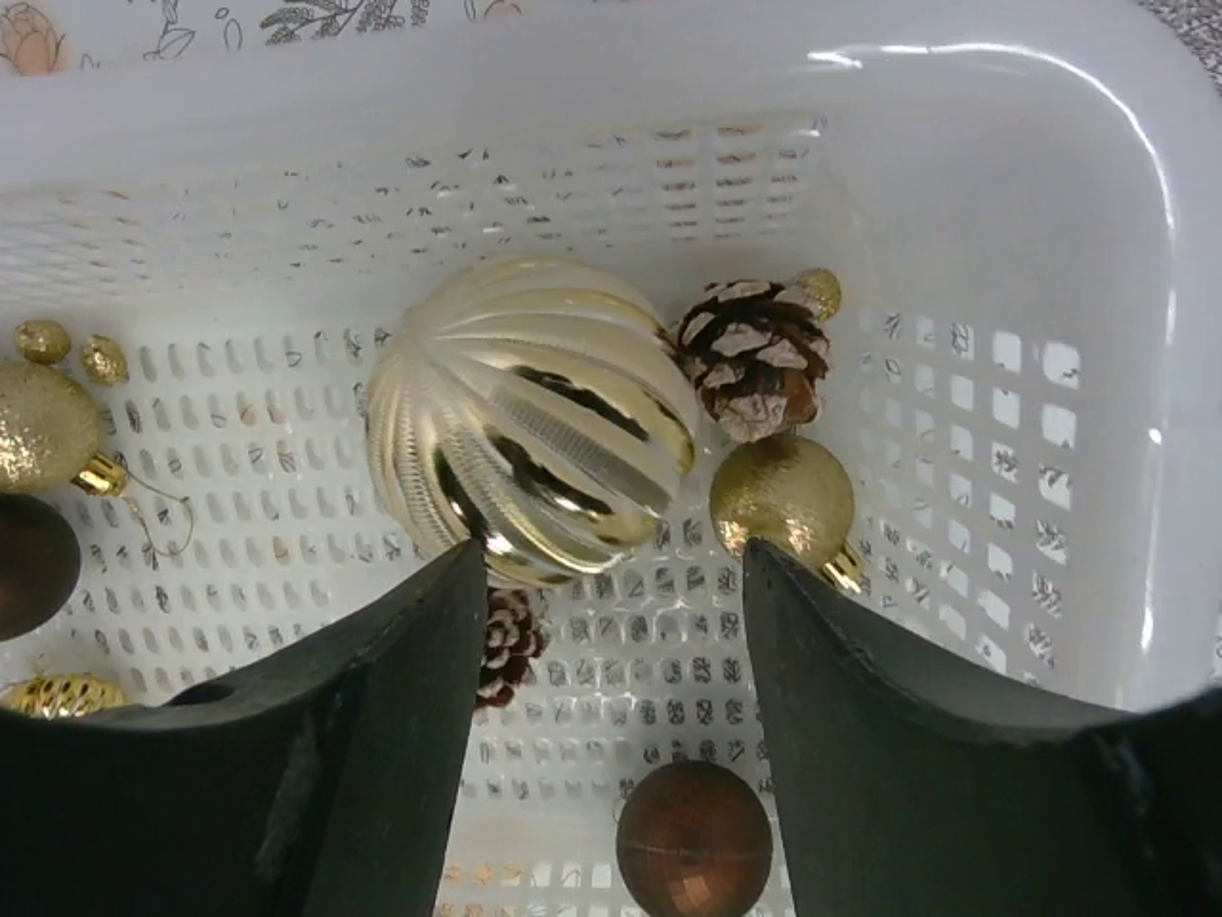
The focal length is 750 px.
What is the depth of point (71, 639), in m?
0.263
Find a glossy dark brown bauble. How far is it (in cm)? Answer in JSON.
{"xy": [41, 553], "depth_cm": 22.1}
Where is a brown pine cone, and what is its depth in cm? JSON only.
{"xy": [753, 342], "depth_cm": 17.5}
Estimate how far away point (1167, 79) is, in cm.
9.3
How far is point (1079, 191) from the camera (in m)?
0.103
